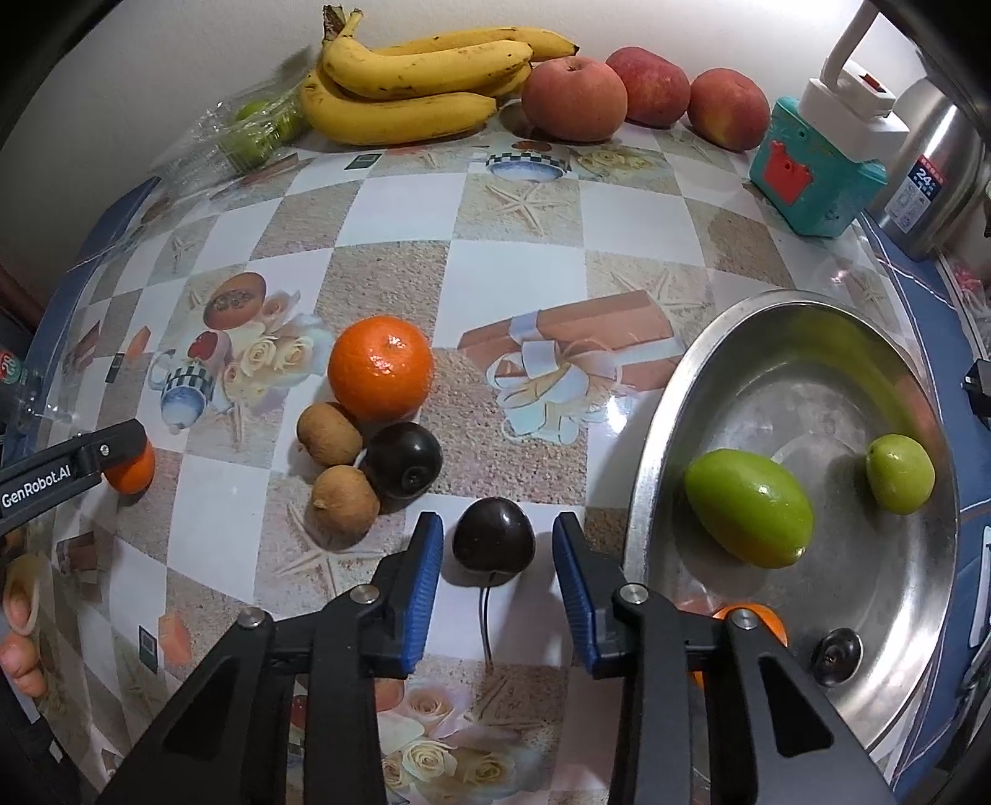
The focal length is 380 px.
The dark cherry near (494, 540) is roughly 0.026m across.
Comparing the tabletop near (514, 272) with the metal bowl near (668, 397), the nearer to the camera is the metal bowl.
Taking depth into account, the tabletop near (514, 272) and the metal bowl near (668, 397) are 0.095m apart.
